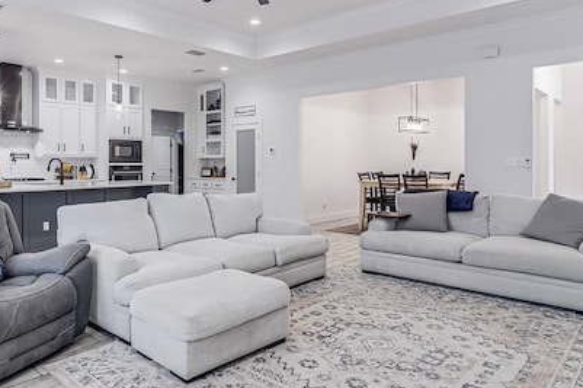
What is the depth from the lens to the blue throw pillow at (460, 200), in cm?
491.8
